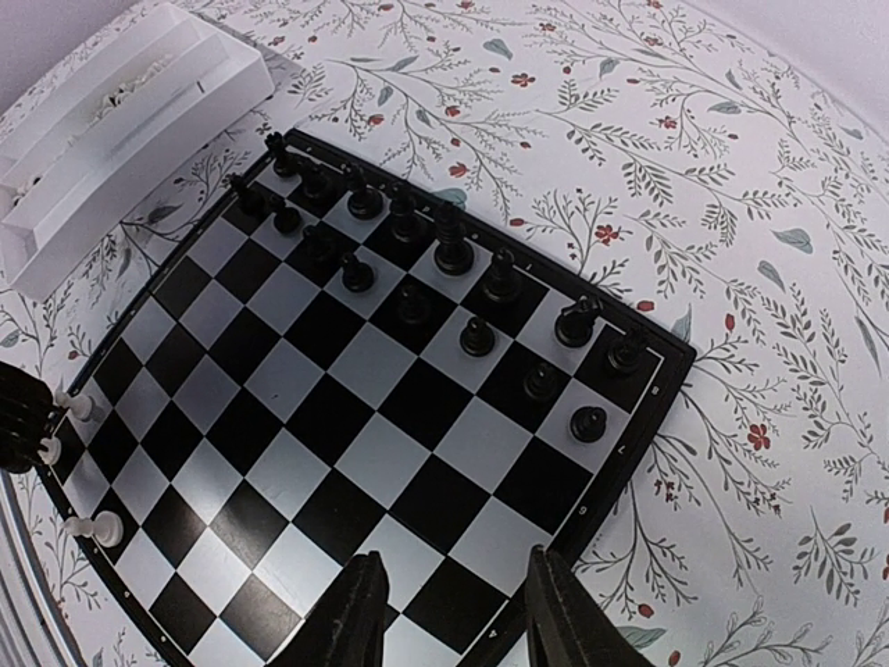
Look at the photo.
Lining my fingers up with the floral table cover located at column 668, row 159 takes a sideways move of 14 centimeters right.
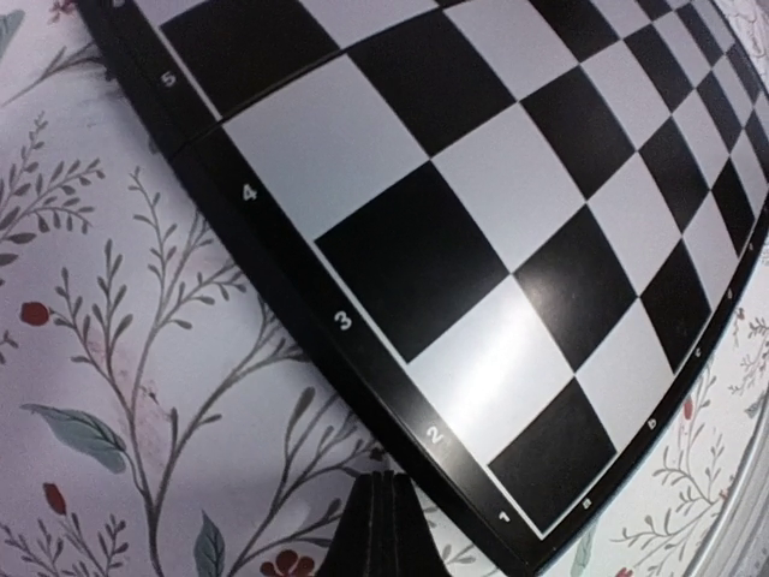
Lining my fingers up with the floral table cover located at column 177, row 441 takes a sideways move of 5 centimeters left.
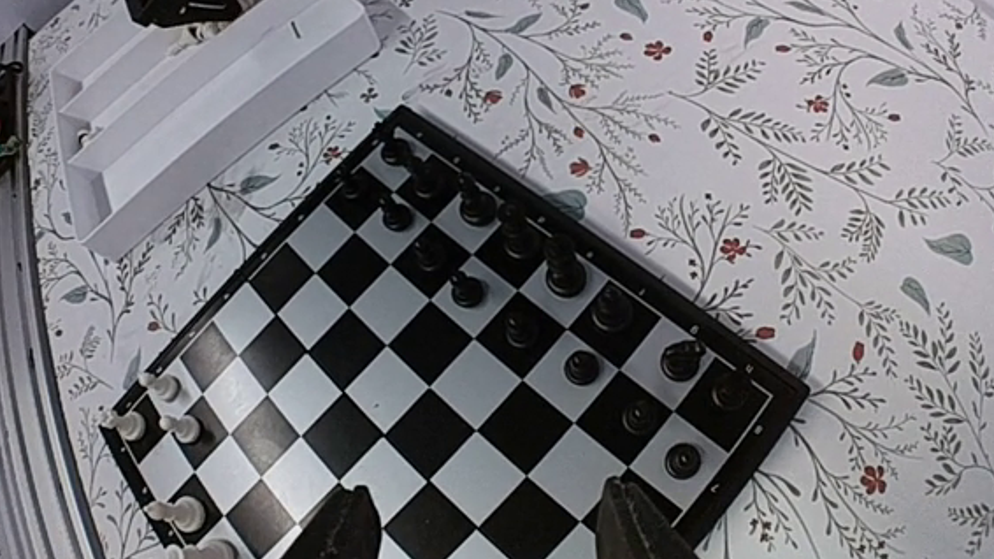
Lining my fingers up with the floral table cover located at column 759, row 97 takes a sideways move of 17 centimeters right.
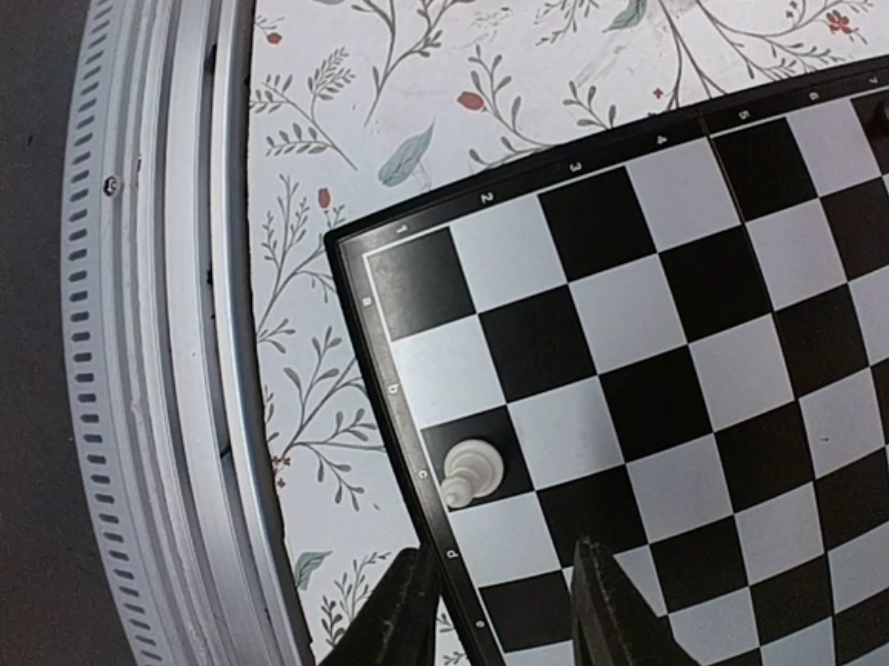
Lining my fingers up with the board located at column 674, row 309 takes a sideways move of 6 centimeters right.
